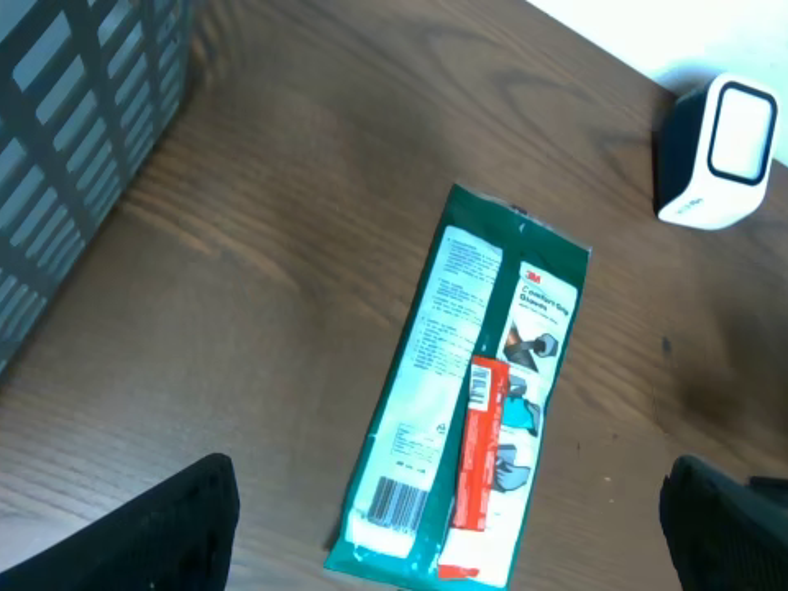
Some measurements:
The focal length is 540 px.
claw alignment to the white barcode label seen at x=399, y=499	left by 3.2 centimeters and down by 21.5 centimeters
the green pack seen at x=501, y=279 side-to-side offset from the gripper axis	right by 4.4 centimeters
tool tip to the green pack seen at x=501, y=279 along axis	32.3 centimeters
the white barcode label seen at x=399, y=499 forward offset from fingertips along the approach axis	19.7 centimeters
